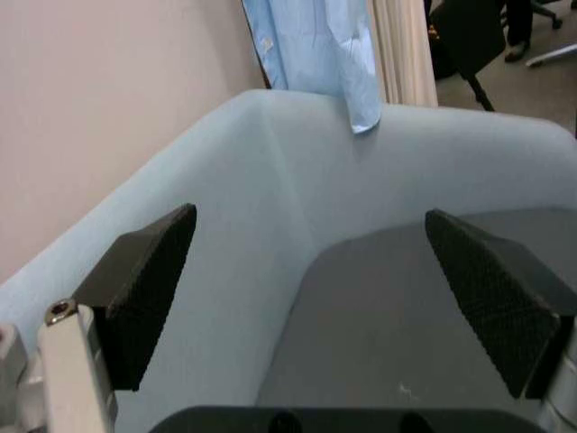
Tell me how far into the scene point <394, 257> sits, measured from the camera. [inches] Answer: 26.2 inches
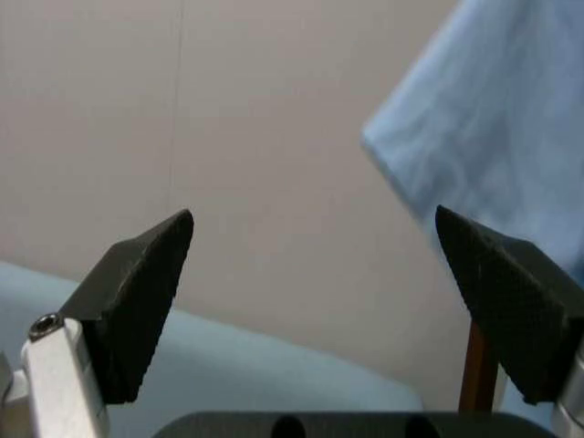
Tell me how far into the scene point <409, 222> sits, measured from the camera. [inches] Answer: 25.1 inches
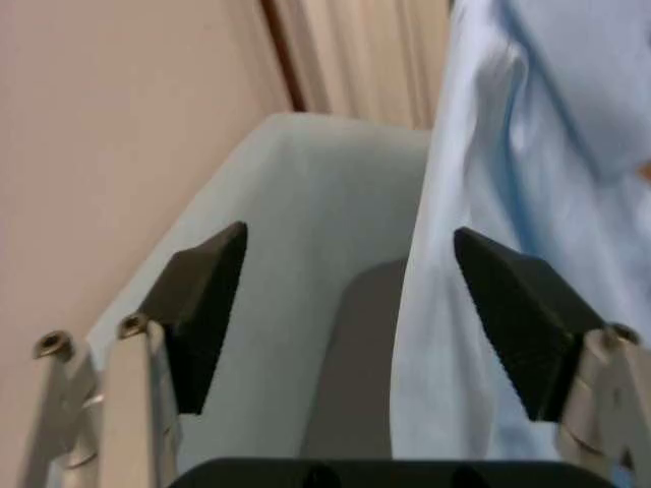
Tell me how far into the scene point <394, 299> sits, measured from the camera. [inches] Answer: 31.1 inches
